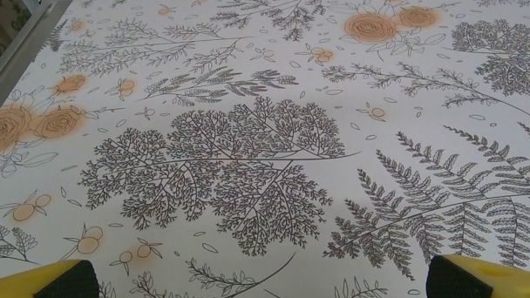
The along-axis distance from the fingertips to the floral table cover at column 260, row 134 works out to 124 millimetres.
